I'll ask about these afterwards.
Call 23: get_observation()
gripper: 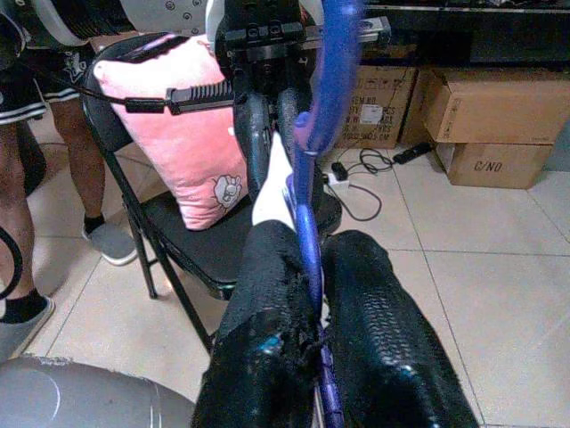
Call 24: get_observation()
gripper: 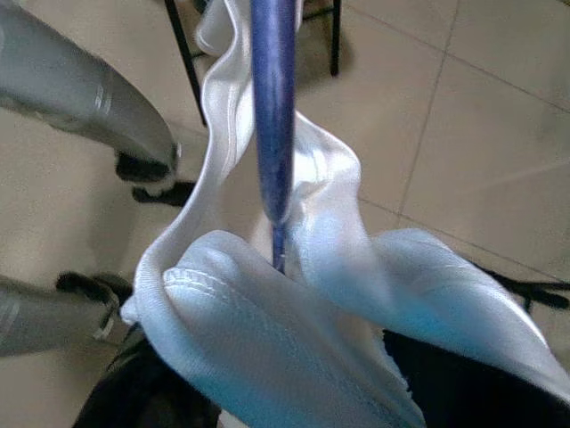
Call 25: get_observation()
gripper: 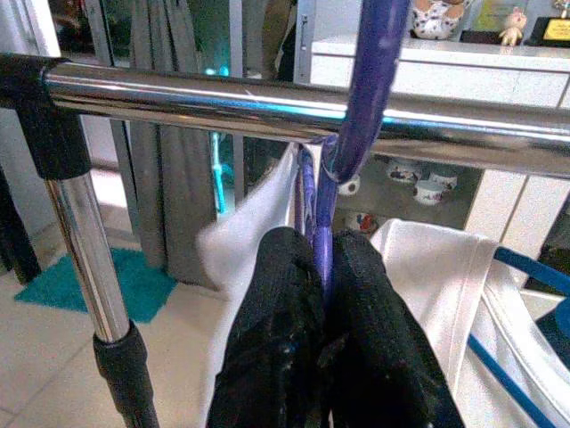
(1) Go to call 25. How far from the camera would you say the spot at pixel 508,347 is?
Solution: About 7 in from the camera.
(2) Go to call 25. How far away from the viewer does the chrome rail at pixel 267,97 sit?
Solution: Somewhere near 6 in.
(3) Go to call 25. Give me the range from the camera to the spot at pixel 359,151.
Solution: It's roughly 3 in from the lens.
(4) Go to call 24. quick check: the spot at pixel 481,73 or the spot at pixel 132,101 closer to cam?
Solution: The spot at pixel 132,101 is nearer the lens.
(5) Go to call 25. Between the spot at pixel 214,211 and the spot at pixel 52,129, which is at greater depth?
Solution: The spot at pixel 214,211, it's more distant.
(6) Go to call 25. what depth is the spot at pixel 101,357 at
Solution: 10 in, roughly.
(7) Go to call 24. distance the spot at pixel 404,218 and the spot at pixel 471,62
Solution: I'd say 22 in.
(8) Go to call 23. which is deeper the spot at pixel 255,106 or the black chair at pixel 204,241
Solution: The black chair at pixel 204,241 is more distant.
